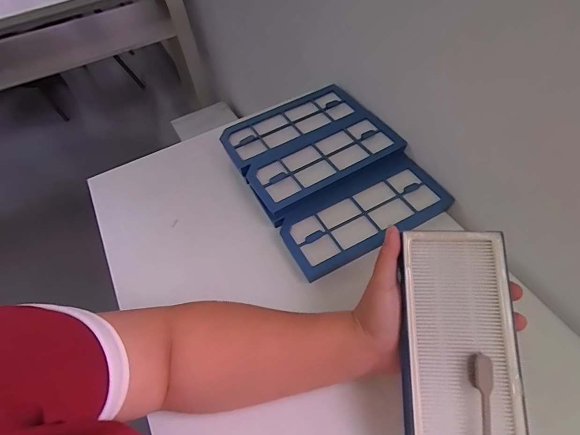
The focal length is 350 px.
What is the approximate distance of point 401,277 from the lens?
0.291 m

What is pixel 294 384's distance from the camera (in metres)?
0.300

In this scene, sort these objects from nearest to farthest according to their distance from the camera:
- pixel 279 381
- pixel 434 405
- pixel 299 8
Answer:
pixel 434 405, pixel 279 381, pixel 299 8

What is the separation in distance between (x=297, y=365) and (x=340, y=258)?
0.138 meters

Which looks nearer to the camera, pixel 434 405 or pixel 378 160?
pixel 434 405

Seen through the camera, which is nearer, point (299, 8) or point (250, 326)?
point (250, 326)

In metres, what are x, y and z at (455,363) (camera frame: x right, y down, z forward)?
(0.130, 0.115, 0.278)

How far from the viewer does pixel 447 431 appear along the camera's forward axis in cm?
26.4

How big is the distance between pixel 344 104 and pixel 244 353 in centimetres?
39.3

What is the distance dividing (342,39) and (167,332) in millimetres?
1334

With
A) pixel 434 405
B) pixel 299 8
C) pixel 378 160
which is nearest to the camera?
pixel 434 405

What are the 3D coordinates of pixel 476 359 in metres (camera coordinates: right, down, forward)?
(0.140, 0.106, 0.265)

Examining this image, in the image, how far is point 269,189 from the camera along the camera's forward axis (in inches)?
17.92

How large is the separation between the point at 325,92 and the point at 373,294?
0.373 m

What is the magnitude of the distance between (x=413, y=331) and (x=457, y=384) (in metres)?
0.050

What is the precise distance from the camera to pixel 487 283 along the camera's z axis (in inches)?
11.35

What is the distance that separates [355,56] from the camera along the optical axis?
1350mm

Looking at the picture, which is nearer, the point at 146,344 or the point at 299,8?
the point at 146,344

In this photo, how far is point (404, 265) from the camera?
0.292 meters

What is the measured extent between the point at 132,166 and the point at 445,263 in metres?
0.460

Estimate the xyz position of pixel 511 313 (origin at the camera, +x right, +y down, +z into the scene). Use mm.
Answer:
(177, 77, 282)

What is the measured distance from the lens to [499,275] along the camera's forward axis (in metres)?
0.288

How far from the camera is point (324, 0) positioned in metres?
1.219
